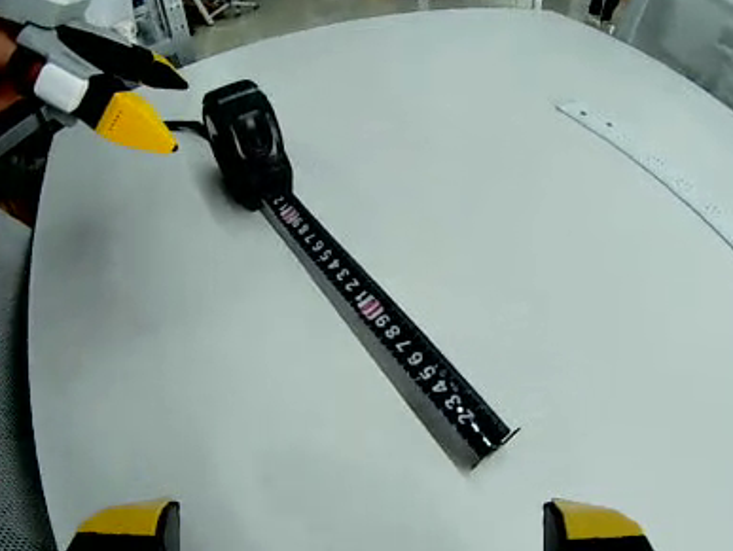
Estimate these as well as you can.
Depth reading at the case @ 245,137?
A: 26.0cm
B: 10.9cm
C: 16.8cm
A

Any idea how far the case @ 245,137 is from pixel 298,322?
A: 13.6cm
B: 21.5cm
A

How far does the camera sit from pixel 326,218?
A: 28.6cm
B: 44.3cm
A

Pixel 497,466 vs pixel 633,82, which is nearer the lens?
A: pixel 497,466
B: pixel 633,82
A

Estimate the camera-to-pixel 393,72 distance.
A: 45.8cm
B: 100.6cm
A

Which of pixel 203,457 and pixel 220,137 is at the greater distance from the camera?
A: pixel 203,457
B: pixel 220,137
B

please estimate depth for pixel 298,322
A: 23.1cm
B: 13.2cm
A

